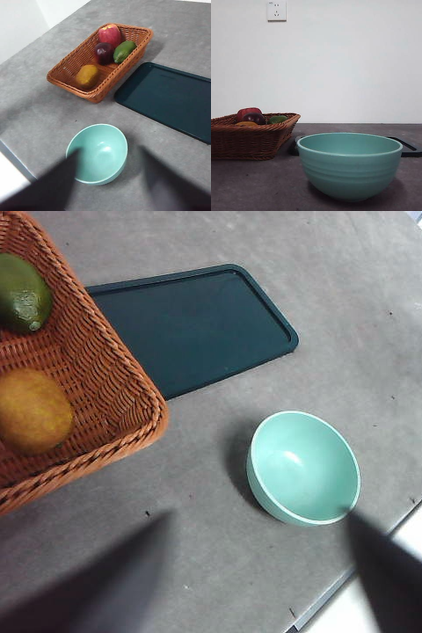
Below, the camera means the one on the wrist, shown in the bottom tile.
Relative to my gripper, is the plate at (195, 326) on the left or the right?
left
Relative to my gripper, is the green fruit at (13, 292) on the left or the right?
left
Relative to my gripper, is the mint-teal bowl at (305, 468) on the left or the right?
right
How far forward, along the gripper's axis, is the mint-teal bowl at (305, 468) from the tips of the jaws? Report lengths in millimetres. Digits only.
294
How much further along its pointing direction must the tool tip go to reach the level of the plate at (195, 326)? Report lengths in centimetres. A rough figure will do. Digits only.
40
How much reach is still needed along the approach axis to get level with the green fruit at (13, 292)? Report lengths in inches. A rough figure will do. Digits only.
10
